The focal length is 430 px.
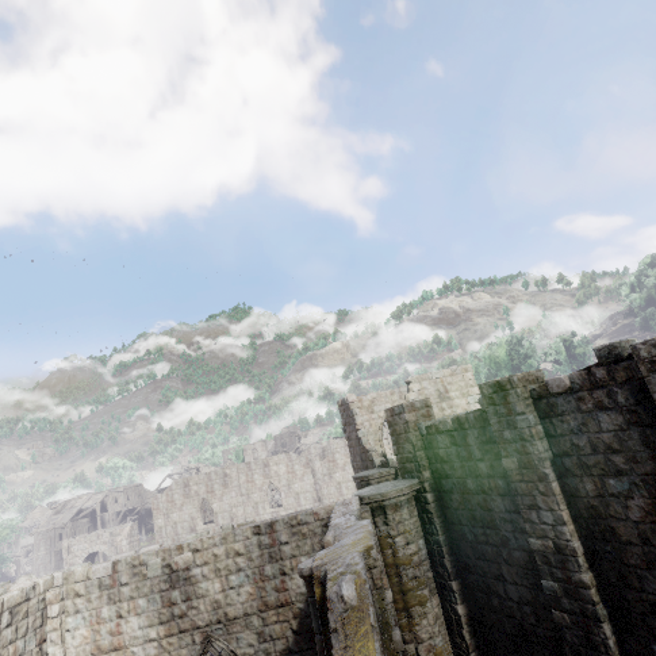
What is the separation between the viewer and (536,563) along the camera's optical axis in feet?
37.4

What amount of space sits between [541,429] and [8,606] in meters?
14.9

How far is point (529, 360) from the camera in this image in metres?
62.6

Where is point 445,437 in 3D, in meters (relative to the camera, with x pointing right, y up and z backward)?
(3.88, -3.59, -14.07)

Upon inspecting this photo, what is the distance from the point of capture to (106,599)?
13.8 metres

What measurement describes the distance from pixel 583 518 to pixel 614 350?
13.6ft

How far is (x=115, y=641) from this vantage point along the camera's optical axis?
13.5 m

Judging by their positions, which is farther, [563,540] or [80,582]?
[80,582]

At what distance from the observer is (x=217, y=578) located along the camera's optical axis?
13603mm

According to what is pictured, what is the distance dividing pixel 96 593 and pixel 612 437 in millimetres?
15124

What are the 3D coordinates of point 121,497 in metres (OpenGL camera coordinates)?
(-29.71, -24.52, -65.60)

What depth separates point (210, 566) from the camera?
1371 cm

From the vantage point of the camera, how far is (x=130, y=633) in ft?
44.3

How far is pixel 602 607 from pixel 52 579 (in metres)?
15.3

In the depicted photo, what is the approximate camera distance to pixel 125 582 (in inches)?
547

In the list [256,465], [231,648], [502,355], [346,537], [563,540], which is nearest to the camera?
[346,537]

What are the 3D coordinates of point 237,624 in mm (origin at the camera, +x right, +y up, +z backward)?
(-2626, -8774, -13356)

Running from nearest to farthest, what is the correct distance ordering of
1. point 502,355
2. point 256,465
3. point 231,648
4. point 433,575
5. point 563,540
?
point 563,540 → point 231,648 → point 433,575 → point 256,465 → point 502,355

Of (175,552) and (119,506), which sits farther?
(119,506)

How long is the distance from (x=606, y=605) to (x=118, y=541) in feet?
183

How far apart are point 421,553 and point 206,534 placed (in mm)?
6935

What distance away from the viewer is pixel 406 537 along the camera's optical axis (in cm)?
1389

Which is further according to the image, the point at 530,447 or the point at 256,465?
the point at 256,465
